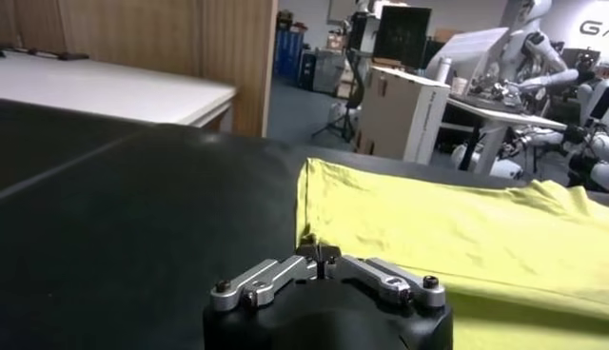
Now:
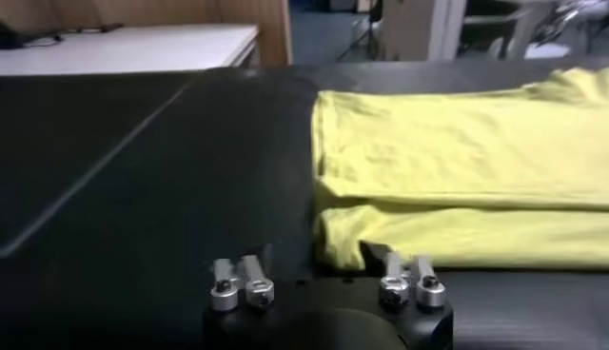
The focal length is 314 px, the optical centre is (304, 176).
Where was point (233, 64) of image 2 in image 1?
[194, 124]
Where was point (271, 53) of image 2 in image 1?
[245, 118]
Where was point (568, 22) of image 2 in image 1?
[525, 144]
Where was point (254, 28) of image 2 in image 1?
[232, 89]
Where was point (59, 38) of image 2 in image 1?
[3, 55]
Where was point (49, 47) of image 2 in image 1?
out of view
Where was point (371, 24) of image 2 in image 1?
[348, 109]
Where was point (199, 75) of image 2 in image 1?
[147, 129]
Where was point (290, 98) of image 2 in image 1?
[251, 180]
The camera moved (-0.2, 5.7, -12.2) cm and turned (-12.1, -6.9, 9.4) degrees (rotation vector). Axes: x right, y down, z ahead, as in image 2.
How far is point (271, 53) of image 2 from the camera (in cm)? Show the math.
In image 1: (245, 118)
Lens distortion: small
With the camera's turn undone = (245, 118) rotated by (12.1, 6.9, -9.4) degrees = (266, 56)
Disparity in x = 266 - 271 = -5 px, too small to triangulate
Estimated depth ~ 116.4 cm
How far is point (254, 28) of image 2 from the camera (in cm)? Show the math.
In image 1: (232, 89)
Lens distortion: small
With the camera's turn undone = (232, 89) rotated by (12.1, 6.9, -9.4) degrees = (247, 26)
Disparity in x = 247 - 254 = -7 px, too small to triangulate
Estimated depth ~ 108.8 cm
